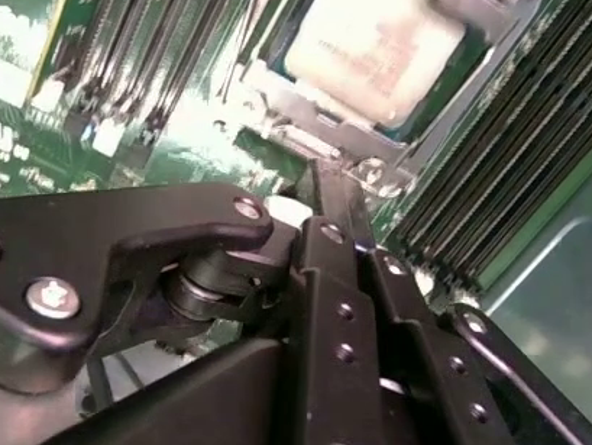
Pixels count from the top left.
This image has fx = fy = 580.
What's the difference between how far the spot at (505,209) is and how far the spot at (219,442) is from the camera?
1. 23 cm
2. 40 cm
3. 8 cm
4. 14 cm
4
What's the difference between how far the spot at (591,408) is and how far the spot at (288,387) is from the camera?
1. 6 cm
2. 8 cm
2
What's the difference between how far the spot at (235,293) is and how far the spot at (351,434) is from the camera?
1. 5 cm
2. 9 cm
3. 3 cm
1
From the camera, how far is the spot at (89,268)?
1. 8 cm
2. 5 cm
1
Estimate how far the spot at (351,434) lies from the spot at (591,408) in the physical scene.
1. 20 cm
2. 34 cm
3. 12 cm
4. 57 cm
3
Measure the straight-line distance from the spot at (288,387) to the spot at (89,268).
1. 7 cm
2. 3 cm
2
